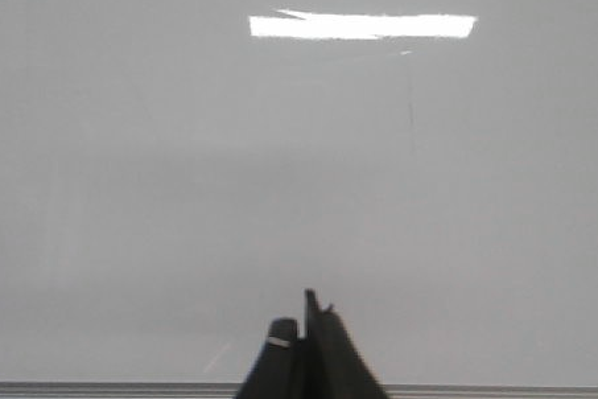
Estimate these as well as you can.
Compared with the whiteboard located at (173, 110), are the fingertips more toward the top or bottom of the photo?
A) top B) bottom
B
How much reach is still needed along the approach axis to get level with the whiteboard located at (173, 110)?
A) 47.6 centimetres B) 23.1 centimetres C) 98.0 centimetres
B
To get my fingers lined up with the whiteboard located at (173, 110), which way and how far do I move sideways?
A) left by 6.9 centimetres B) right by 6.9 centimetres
A
